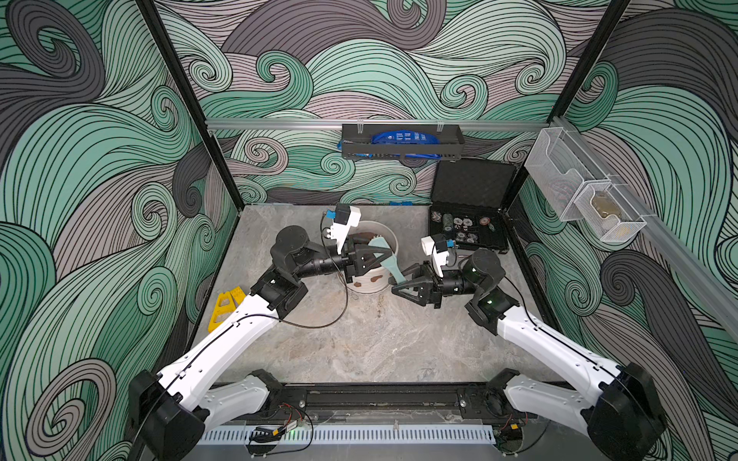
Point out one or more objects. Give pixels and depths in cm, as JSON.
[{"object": "black front base rail", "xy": [296, 396], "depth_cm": 76.0}, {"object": "blue cable coil", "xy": [395, 136], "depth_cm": 94.3}]
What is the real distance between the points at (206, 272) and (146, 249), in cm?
29.8
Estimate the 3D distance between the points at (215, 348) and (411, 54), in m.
0.88
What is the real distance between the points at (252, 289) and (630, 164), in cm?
93.3
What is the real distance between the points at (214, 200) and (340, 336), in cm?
69.7
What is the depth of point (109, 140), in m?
0.62
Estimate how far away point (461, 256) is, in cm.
106.8
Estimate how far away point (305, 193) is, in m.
1.22
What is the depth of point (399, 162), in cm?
111.9
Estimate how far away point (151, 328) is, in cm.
74.7
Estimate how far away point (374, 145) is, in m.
0.92
